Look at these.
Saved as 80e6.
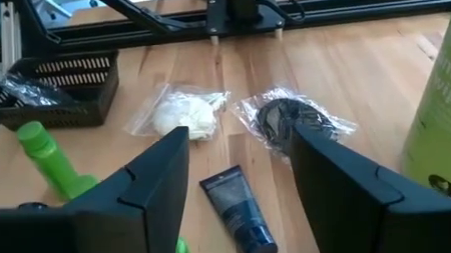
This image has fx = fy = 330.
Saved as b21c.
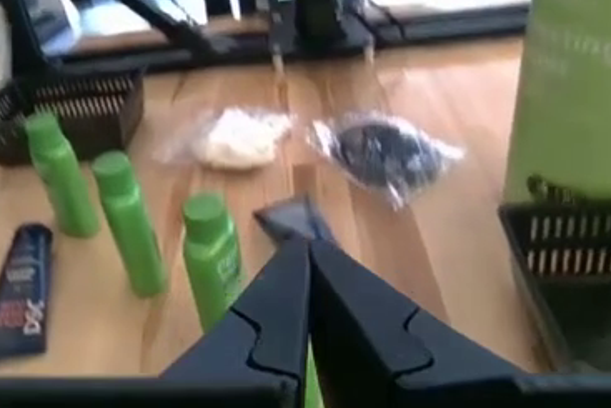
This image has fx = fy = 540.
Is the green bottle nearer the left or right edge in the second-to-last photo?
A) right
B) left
B
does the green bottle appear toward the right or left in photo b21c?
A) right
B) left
B
